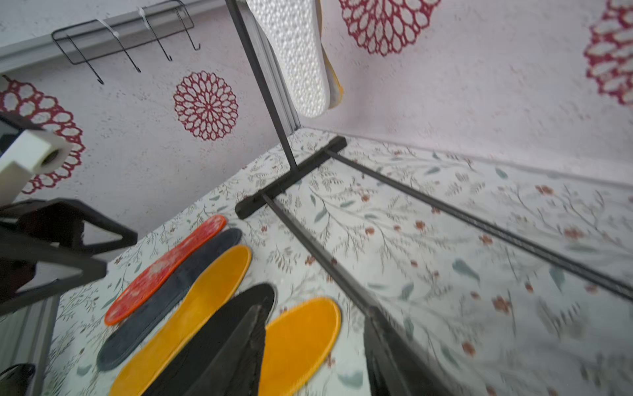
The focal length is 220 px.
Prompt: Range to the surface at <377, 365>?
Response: It's 77 mm away.

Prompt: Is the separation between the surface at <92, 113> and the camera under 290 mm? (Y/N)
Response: N

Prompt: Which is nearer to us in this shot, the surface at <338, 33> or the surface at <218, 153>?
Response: The surface at <338, 33> is in front.

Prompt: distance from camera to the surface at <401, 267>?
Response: 301 mm or so.

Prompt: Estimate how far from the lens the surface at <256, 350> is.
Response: Somewhere near 81 mm.

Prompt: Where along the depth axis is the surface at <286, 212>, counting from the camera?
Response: Maybe 458 mm.

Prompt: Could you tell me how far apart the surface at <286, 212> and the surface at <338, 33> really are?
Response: Around 400 mm.

